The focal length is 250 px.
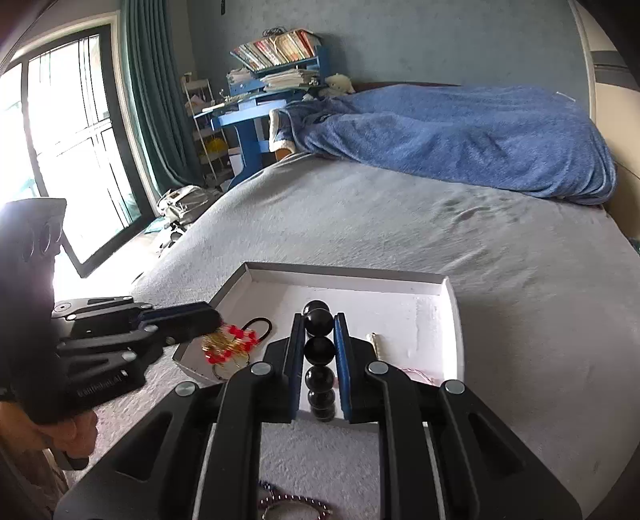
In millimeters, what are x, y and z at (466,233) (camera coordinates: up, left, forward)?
(55, -287, 408)

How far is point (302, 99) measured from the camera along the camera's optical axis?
1.106 meters

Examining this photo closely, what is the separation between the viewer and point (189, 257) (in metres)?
0.456

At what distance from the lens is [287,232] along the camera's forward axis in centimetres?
49.7

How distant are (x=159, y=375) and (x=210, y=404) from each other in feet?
0.895

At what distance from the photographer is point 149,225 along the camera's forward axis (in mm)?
1733

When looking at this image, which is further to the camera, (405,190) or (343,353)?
(405,190)

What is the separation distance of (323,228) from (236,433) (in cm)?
45.4

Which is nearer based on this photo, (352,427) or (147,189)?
(352,427)

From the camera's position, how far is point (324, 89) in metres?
1.293

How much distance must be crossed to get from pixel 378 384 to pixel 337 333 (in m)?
0.036

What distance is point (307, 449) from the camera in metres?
0.176

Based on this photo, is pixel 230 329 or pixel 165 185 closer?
pixel 230 329

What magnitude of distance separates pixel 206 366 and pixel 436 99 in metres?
1.125

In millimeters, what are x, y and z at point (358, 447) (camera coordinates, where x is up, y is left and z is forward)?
(-165, -37, 172)

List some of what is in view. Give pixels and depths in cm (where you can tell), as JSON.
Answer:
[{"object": "grey bedspread", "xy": [400, 224], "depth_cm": 45.9}, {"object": "window", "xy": [68, 132]}, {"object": "chain", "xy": [229, 349]}, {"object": "blue desk", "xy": [255, 113], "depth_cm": 126.7}]

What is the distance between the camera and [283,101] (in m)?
1.149

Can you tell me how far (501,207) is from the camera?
483 mm
